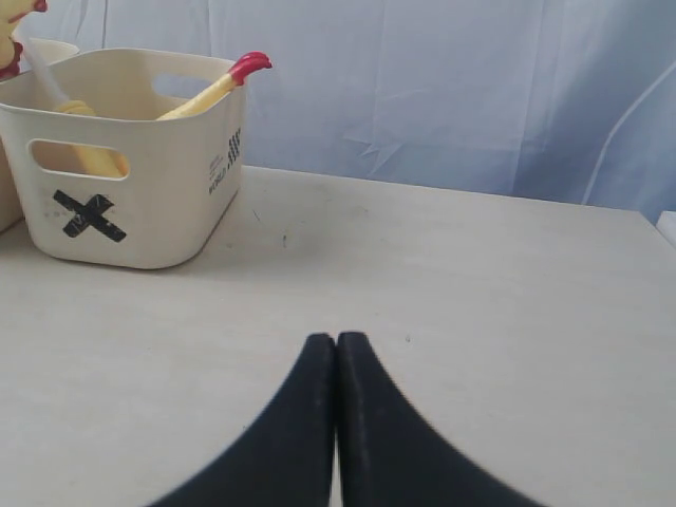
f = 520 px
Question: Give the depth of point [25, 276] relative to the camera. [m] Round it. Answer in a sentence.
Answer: In camera coordinates, point [25, 276] has a depth of 0.44 metres.

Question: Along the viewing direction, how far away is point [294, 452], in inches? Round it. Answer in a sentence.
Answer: Point [294, 452] sits 3 inches from the camera.

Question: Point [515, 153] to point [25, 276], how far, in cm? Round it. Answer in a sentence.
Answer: From point [515, 153] to point [25, 276] it is 64 centimetres.

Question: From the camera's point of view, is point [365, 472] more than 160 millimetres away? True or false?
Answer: False

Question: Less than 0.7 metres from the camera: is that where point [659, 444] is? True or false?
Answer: True

